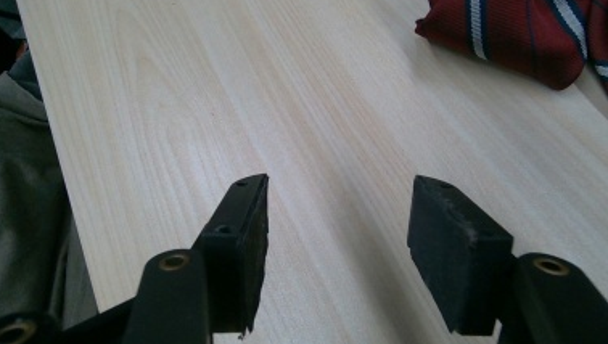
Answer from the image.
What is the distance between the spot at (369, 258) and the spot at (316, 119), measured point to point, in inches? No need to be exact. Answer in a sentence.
It's about 3 inches.
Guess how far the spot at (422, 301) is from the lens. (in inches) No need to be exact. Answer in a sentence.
It's about 5 inches away.
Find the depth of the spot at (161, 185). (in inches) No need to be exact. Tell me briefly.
Looks like 7 inches.
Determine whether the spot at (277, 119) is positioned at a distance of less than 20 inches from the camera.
Yes
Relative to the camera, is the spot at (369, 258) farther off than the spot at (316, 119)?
No
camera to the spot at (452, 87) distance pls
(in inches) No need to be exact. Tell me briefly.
Looks like 6 inches.
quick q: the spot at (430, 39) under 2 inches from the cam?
No
